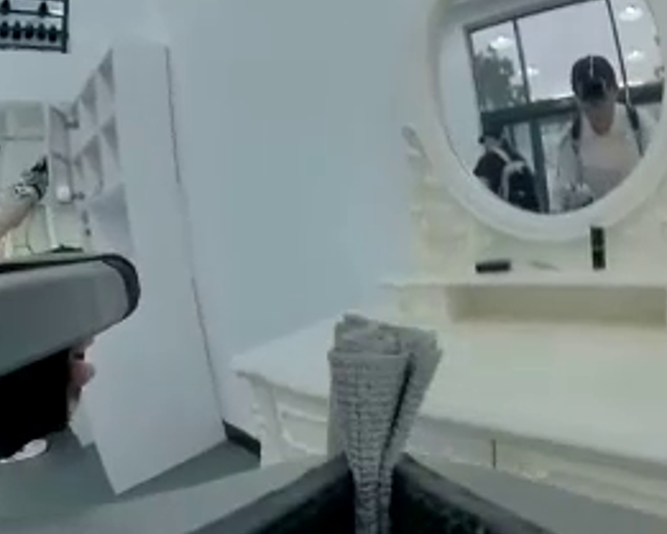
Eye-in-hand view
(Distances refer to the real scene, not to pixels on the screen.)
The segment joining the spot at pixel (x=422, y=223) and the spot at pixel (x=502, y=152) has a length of 23.2 cm.
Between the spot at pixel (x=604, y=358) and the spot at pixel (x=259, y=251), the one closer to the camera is the spot at pixel (x=604, y=358).
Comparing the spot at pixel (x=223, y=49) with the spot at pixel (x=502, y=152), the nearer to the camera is the spot at pixel (x=502, y=152).
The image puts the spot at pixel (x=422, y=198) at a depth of 82.9 cm.
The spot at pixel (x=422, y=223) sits 83.8 cm from the camera.
